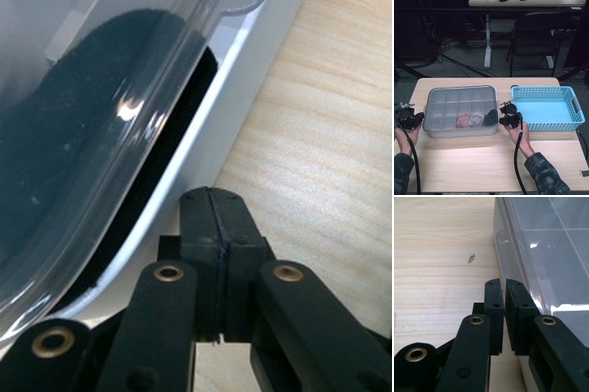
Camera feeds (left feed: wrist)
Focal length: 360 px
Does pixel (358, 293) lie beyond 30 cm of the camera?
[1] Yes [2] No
2

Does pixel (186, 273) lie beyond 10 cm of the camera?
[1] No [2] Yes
1

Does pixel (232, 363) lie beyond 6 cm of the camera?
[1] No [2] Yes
2

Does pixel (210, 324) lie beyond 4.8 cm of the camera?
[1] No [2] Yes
2

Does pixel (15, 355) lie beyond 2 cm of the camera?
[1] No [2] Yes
2

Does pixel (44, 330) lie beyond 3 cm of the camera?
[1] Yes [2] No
1

